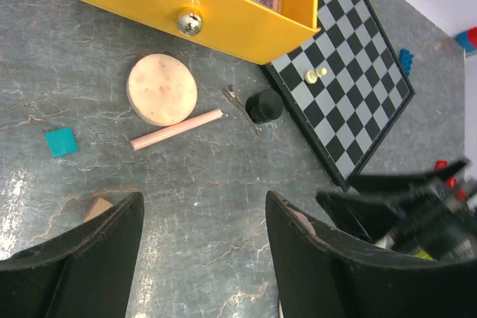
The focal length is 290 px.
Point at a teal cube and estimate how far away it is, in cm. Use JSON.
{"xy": [61, 142], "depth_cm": 28.7}
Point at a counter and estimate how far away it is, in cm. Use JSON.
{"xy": [14, 192], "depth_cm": 28.7}
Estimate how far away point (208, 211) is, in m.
0.383
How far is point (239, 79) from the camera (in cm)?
42.3
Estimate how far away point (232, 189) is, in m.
0.402
